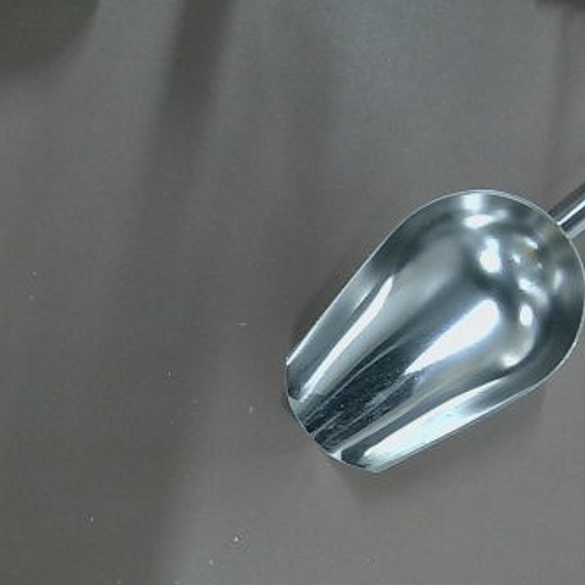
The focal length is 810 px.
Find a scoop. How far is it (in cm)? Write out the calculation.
Position in the image: (441, 339)
Endpoints: (442, 196), (582, 324)
Span in the image = √((582 − 442)² + (324 − 196)²) = 190 px
Physical span ≈ 8.5 cm
Distance = focal length × physical span ÷ span in the image = 810 × 8.5 ÷ 190 = 36.2 cm
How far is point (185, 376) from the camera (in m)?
0.399
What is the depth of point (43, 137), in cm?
40.6
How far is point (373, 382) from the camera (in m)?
0.382
